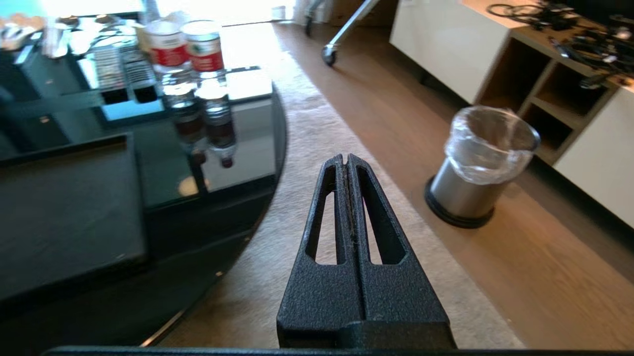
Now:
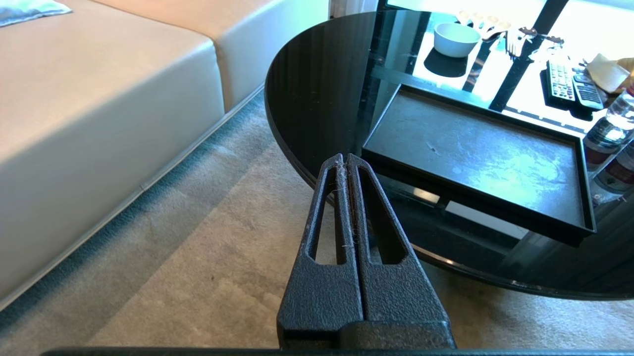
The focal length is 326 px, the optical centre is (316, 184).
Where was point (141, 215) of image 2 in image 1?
hidden
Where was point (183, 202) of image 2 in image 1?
hidden
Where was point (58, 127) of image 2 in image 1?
out of view
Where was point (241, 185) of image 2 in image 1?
hidden
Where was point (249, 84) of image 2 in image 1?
hidden
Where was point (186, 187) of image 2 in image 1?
hidden
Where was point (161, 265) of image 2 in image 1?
hidden
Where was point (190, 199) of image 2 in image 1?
hidden
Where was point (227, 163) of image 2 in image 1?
hidden
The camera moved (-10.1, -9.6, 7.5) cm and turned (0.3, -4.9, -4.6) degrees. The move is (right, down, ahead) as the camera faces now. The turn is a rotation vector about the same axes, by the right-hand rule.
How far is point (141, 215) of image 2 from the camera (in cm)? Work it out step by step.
Match in image 1: hidden, so can't triangulate
Estimated depth ≈ 97.4 cm
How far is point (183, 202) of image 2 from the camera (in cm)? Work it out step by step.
Match in image 1: hidden, so can't triangulate
Estimated depth ≈ 101.6 cm
